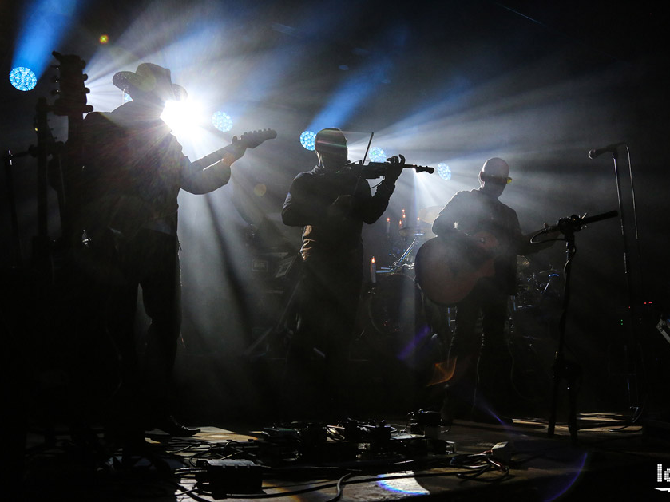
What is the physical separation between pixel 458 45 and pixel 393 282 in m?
3.16

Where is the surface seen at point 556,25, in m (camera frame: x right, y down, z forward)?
(2.50, -2.55, 6.33)

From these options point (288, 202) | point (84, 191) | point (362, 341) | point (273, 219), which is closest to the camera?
point (84, 191)

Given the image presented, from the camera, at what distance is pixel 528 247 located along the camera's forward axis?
383cm

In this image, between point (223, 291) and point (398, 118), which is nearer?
point (223, 291)

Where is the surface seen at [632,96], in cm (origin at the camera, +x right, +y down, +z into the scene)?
(394, -205, 744)

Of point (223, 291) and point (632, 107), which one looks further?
point (632, 107)

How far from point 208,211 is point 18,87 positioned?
8.37ft

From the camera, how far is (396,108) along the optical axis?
29.5ft

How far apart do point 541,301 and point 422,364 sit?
1.87 metres

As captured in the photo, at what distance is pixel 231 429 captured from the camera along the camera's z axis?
3.61m

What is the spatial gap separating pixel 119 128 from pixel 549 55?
6.24m

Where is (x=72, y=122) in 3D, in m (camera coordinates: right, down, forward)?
(-1.18, -0.58, 2.48)

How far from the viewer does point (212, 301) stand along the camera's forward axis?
5888mm

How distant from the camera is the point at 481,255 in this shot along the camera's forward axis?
4.09 metres

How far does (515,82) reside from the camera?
25.3ft

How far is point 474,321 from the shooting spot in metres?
4.05

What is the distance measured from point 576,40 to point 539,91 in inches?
45.9

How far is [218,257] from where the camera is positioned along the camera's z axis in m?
6.40

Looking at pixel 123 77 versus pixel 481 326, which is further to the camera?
pixel 481 326

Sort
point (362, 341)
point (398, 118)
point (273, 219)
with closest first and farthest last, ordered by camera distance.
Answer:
point (362, 341) < point (273, 219) < point (398, 118)

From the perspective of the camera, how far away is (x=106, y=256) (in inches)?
88.3

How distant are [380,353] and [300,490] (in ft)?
11.3
